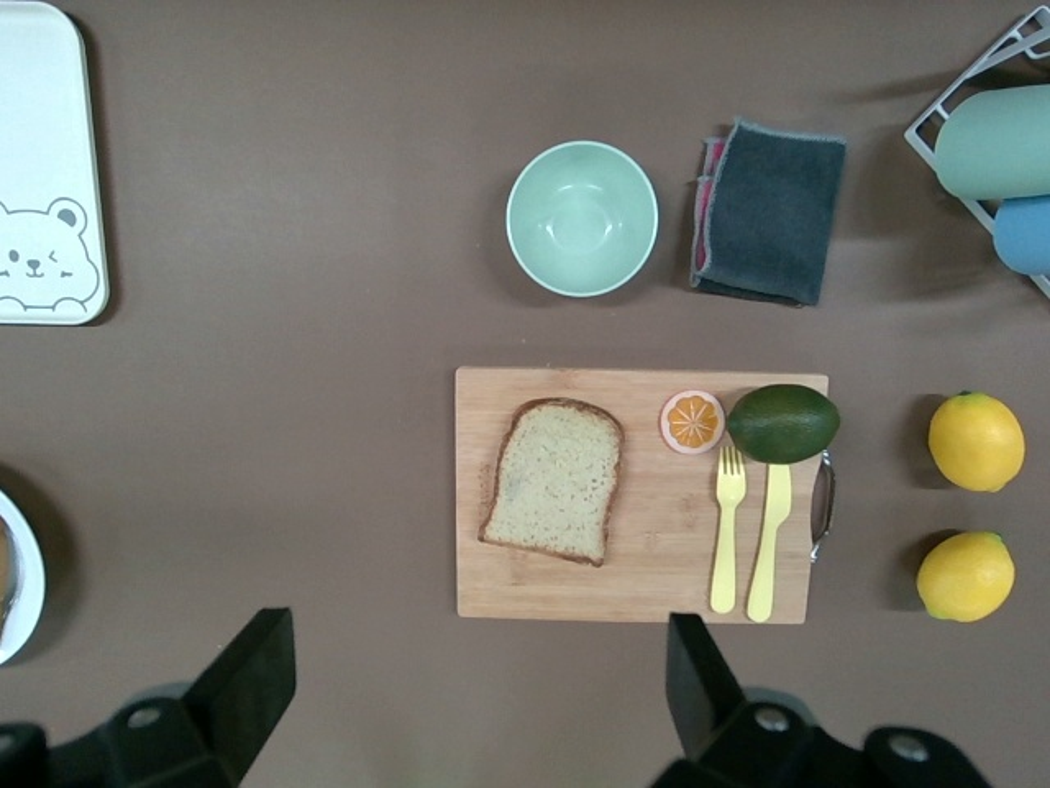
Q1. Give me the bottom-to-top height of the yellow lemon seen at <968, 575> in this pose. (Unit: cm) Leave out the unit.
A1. 6.0

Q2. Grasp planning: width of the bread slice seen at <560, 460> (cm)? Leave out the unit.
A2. 11.1

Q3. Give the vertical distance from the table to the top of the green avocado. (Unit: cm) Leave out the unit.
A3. 7.4

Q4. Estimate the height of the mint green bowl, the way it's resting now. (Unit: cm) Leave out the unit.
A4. 4.7

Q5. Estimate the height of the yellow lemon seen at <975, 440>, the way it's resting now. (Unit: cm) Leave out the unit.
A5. 5.6

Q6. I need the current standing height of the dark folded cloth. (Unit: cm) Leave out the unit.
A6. 4.3

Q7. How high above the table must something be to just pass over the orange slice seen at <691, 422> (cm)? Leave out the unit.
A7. 1.6

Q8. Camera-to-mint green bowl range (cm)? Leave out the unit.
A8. 54.4

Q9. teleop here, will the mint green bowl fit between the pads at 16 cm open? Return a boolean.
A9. True

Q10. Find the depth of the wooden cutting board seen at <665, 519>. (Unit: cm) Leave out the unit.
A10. 58.8

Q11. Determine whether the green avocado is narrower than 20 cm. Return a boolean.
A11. True

